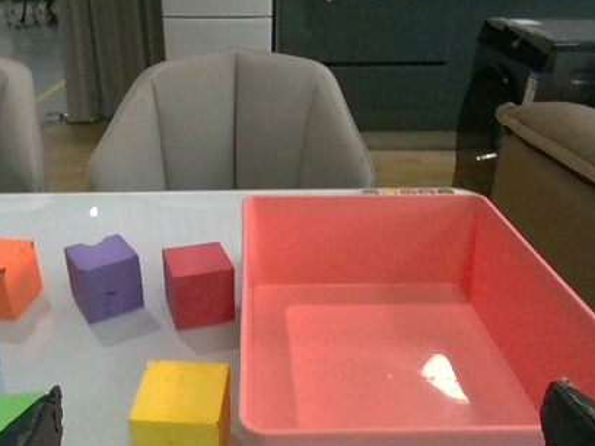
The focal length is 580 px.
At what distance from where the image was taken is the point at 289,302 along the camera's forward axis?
60.0cm

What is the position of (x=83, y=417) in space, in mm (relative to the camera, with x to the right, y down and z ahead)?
(-171, 156, 439)

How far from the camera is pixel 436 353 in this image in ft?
1.75

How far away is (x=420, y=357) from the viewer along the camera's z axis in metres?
0.53

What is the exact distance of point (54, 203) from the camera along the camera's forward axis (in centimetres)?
81.4

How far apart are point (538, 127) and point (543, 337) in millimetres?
1204

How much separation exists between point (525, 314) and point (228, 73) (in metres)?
0.73

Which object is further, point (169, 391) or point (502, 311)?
point (502, 311)

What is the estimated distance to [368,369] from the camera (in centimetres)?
51.0

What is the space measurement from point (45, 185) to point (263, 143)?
388mm

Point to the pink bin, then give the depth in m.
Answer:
[420,338], 0.553 m

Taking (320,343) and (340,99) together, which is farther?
(340,99)

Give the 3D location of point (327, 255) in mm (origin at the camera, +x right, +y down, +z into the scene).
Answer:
(30, 35, 620)

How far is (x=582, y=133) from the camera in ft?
4.64

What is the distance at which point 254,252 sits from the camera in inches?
22.99

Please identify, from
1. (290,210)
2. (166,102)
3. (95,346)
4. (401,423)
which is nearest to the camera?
(401,423)

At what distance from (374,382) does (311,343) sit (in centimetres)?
7.2

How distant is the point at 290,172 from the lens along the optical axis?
3.441 ft
